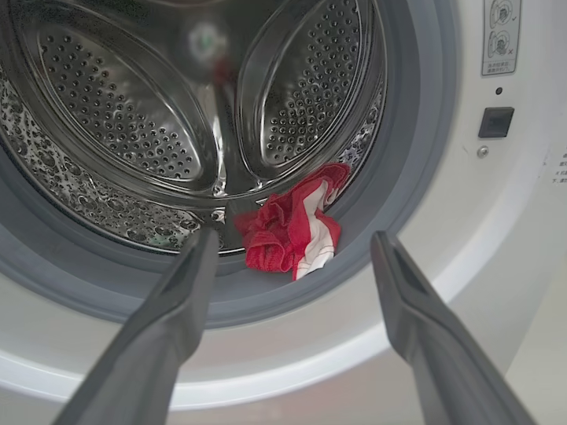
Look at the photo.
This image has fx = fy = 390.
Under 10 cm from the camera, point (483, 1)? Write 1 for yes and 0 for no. 0
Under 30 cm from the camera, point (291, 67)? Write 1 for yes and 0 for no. 0
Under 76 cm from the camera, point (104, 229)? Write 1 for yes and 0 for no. 1
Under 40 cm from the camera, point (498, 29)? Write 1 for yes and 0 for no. 1
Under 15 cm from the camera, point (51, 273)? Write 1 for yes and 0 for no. 0
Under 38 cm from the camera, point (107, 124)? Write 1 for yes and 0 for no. 0
